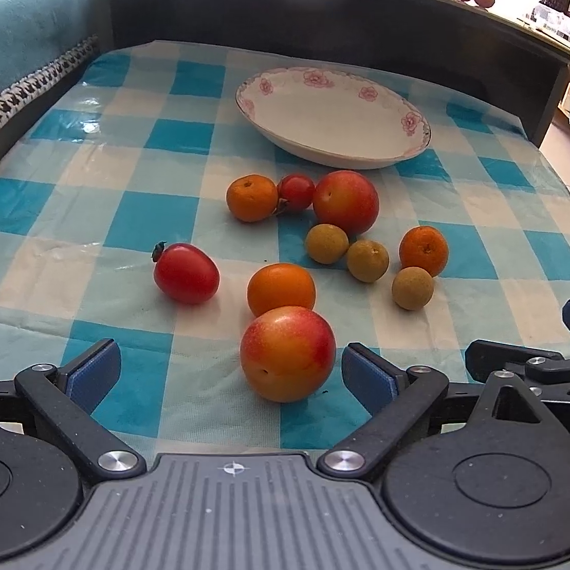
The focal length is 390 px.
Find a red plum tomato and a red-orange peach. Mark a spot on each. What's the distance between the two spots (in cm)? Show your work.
Red plum tomato: pixel (186, 273), depth: about 20.1 cm
Red-orange peach: pixel (287, 353), depth: about 15.6 cm
Offset in the image plane: about 5.7 cm
Depth offset = 20.1 - 15.6 = 4.5 cm
Distance = sqrt(offset in the image plane^2 + depth offset^2) = sqrt(5.7^2 + 4.5^2) = 7.3 cm
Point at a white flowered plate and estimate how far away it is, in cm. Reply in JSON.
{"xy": [332, 116], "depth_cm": 36.2}
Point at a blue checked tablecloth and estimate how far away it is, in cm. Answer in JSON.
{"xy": [152, 214], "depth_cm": 26.2}
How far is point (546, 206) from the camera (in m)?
0.294
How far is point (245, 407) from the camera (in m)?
0.176
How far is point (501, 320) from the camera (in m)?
0.212
